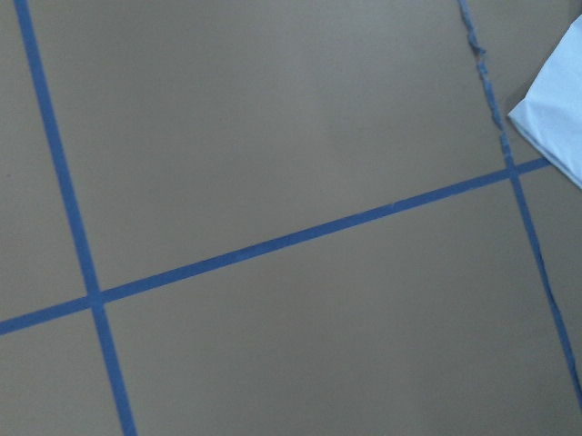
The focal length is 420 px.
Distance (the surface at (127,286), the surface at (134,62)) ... 19.4 cm
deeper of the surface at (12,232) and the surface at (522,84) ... the surface at (522,84)
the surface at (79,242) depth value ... 34.5 cm
